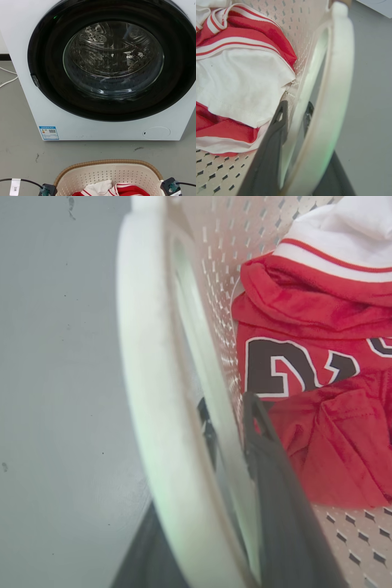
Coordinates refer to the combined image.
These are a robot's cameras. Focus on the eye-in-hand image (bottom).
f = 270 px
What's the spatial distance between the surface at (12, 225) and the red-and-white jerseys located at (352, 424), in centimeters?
54.0cm

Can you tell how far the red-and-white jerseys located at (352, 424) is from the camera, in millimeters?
173mm

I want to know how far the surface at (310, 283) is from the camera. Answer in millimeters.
177mm

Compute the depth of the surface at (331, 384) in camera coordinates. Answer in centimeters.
18.3cm

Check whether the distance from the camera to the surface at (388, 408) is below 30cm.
yes

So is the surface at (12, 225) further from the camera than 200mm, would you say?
yes

